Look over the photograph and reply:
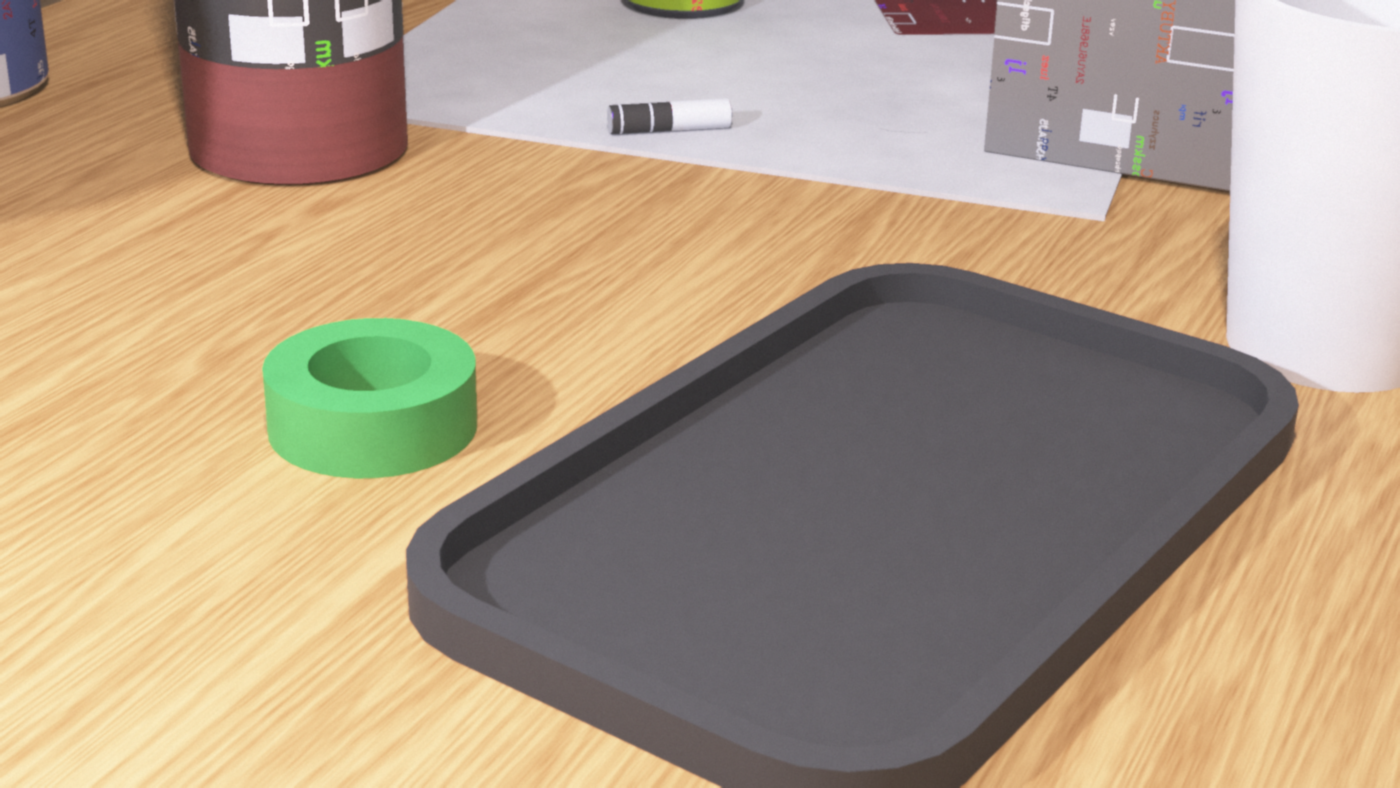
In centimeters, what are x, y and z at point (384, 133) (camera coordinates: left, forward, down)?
(10.8, 70.4, -8.9)

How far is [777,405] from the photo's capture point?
55.6 centimetres

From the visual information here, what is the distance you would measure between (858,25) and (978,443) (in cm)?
36.4

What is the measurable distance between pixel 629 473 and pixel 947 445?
84 mm

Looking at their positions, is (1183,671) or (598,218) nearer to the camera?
(1183,671)

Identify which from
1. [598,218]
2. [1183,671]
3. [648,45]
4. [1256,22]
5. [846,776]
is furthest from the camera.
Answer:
[648,45]

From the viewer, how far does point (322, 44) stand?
67.3 cm

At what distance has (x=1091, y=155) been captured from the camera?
2.358 feet

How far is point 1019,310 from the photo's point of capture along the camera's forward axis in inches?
23.66

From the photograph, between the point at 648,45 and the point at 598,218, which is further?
the point at 648,45

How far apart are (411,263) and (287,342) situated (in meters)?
0.100

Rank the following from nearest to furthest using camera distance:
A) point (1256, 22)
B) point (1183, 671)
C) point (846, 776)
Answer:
1. point (846, 776)
2. point (1183, 671)
3. point (1256, 22)

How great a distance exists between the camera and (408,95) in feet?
2.535

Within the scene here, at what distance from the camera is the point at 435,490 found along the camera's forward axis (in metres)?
0.518

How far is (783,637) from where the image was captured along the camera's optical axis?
0.458 meters

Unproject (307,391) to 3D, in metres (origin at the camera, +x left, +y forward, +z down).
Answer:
(0.099, 0.522, -0.001)

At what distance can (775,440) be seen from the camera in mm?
539

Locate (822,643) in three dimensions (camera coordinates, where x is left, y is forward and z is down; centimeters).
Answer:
(-2.7, 45.6, 5.5)

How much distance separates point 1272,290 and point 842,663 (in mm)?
199

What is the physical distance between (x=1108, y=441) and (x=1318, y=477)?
5.4 centimetres

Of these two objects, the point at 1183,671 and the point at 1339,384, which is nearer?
the point at 1183,671

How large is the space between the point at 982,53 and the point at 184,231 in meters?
0.340

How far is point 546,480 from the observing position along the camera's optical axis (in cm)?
50.4
